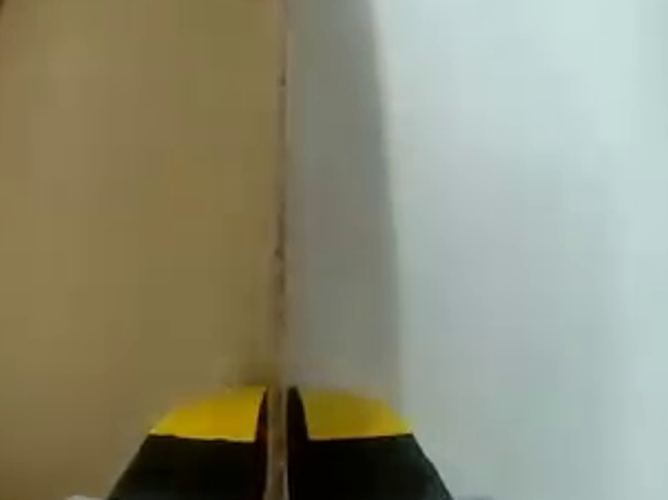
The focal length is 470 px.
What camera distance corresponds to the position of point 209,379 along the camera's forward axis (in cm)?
13.6

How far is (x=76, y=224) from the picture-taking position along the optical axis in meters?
0.142

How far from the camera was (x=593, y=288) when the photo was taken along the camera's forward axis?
0.140 m

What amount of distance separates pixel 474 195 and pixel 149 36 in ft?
0.432

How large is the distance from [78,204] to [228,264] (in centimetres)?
5.8

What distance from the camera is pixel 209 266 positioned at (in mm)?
142

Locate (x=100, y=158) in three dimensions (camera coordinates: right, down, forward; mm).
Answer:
(-81, -31, 146)

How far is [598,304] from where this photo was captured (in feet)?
0.457

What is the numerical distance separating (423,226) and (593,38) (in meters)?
0.113

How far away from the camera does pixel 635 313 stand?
0.139 meters

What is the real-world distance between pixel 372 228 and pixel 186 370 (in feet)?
0.234

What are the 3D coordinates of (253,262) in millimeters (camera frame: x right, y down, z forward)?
(-25, 4, 143)

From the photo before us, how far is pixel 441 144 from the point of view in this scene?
147 mm

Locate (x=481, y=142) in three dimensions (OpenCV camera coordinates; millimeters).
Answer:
(50, -34, 147)

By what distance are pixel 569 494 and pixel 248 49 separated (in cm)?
19.3

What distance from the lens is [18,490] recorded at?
12.5cm

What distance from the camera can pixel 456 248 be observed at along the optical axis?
14.1cm

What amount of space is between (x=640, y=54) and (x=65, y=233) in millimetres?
240
